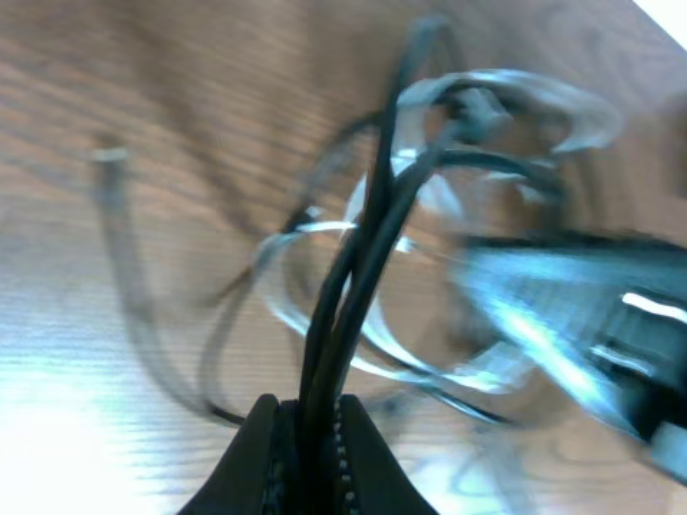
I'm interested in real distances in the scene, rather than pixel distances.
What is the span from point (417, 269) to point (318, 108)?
0.160 meters

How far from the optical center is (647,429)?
16.6cm

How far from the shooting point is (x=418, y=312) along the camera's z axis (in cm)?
41.2

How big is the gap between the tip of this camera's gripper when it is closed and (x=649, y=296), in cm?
13.8

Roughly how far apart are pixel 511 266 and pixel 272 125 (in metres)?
0.190

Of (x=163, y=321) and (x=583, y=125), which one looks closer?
(x=163, y=321)

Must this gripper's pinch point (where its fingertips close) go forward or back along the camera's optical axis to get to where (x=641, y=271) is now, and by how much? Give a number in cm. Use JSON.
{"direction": "forward", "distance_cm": 7.7}

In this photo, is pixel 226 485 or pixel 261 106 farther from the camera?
pixel 261 106

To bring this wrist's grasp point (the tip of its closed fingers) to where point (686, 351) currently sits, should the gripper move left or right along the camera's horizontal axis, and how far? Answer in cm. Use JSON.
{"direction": "right", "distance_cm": 12.2}

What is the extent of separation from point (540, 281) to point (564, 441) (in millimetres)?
491

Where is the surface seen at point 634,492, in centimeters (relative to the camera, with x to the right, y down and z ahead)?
(43.8, 35.6, 72.7)

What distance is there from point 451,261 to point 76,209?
0.308 meters

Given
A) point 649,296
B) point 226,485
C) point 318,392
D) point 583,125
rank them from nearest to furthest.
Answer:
point 226,485, point 318,392, point 649,296, point 583,125

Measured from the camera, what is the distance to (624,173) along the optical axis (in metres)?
0.605

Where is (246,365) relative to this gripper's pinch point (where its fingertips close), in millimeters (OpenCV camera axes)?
(-60, 41, 223)

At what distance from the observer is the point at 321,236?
34.4cm

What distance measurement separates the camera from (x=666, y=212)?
0.689m

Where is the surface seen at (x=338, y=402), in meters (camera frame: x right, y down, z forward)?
(-0.001, 0.028, 0.091)

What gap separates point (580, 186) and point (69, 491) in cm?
56.1

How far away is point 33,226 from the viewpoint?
0.234 m

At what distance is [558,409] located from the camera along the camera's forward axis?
0.570 meters

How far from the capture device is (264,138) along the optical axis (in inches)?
12.13

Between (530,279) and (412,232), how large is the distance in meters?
0.210

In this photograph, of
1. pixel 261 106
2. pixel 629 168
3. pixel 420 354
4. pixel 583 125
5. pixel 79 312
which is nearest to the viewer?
pixel 79 312

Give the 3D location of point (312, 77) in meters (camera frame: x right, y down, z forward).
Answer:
(-0.022, -0.126, 0.326)

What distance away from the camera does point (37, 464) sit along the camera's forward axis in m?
0.246

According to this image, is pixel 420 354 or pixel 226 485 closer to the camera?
pixel 226 485
